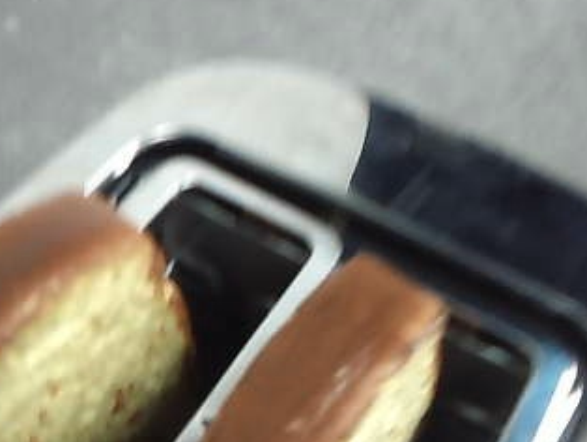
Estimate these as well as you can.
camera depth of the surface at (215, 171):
0.209 metres
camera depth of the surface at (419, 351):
0.146 metres
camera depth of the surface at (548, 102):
0.526 metres
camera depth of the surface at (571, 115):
0.520 metres
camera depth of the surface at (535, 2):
0.587 metres
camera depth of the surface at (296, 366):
0.130 metres
